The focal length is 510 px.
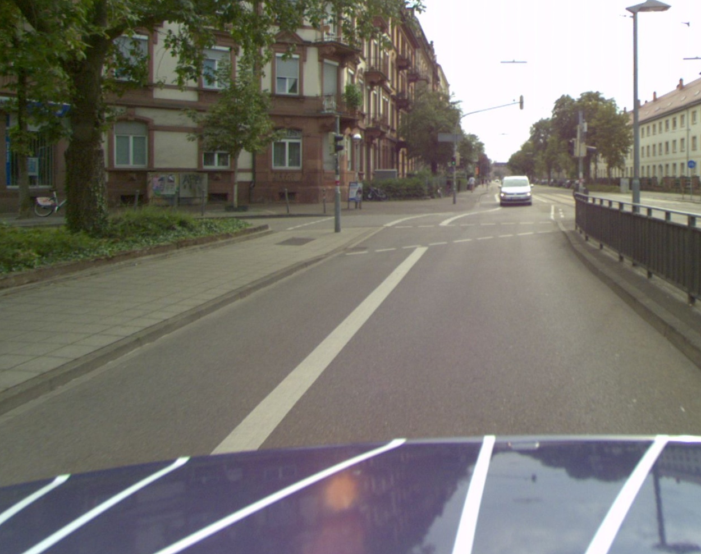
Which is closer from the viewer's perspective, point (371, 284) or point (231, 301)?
point (231, 301)

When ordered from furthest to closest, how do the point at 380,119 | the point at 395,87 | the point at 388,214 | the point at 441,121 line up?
the point at 395,87, the point at 441,121, the point at 380,119, the point at 388,214

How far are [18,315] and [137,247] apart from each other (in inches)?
133

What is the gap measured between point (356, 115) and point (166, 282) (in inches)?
793

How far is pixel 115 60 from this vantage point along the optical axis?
1043 centimetres

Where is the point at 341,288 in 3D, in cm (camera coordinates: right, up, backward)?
(-5, -15, -861)

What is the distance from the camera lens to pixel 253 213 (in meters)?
22.9

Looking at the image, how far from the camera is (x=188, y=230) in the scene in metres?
11.9

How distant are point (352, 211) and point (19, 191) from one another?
12.3m

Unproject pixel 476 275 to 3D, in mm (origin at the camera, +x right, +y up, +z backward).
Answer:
(2177, -8, -8667)

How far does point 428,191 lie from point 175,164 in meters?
14.5

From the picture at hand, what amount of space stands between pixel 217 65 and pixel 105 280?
1923 cm

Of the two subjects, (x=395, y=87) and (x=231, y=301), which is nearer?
(x=231, y=301)

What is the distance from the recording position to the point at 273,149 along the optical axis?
26666 millimetres

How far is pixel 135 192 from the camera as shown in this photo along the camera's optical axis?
24.9 m

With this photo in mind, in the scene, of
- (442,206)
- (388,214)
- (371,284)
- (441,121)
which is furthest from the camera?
(441,121)

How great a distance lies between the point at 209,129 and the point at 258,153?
2011 mm

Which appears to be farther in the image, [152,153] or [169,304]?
[152,153]

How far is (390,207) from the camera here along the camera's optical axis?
2658 centimetres

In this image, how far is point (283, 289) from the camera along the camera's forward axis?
8997mm

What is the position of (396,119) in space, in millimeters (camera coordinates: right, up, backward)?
(3924, 13304, -42974)

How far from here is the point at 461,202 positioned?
31.9 m

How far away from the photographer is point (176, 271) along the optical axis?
997cm
